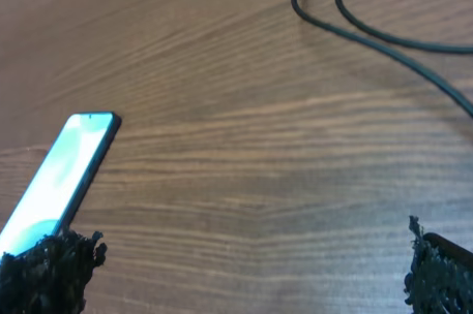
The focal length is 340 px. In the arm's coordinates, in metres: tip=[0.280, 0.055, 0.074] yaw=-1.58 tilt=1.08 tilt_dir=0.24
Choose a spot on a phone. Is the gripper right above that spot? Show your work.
Phone: pixel (52, 198)
Spot straight below the gripper: (329, 293)
Gap right in the picture: about -0.227 m
Gap up in the picture: about 0.082 m
Picture right, in the arm's axes = (cos(yaw), sin(yaw)) = (cos(-1.58), sin(-1.58)) = (-0.009, -1.000)
Picture up, in the arm's axes = (-sin(yaw), cos(yaw)) = (1.000, -0.009)
Move = gap right * picture right + gap up * picture up = -0.227 * (-0.009, -1.000) + 0.082 * (1.000, -0.009) = (0.084, 0.226) m
Goal = tip + move = (0.280, 0.055) + (0.084, 0.226) = (0.364, 0.281) m
Length of the move = sqrt(0.084^2 + 0.226^2) = 0.241 m
Lined up (within 0.02 m)? 0.241 >= 0.02, so no
